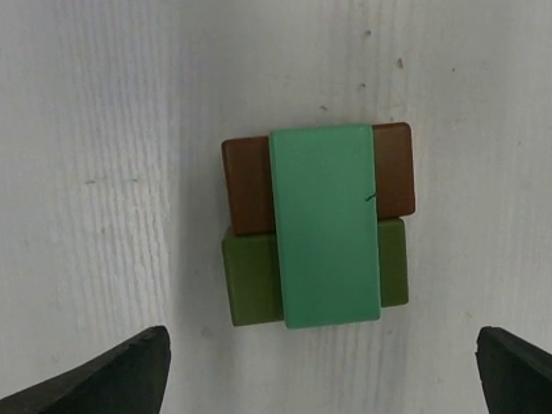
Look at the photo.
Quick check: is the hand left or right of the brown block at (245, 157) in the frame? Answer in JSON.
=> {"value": "right"}
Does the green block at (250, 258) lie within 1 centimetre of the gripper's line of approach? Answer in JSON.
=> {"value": false}
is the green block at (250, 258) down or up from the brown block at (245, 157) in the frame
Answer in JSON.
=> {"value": "down"}
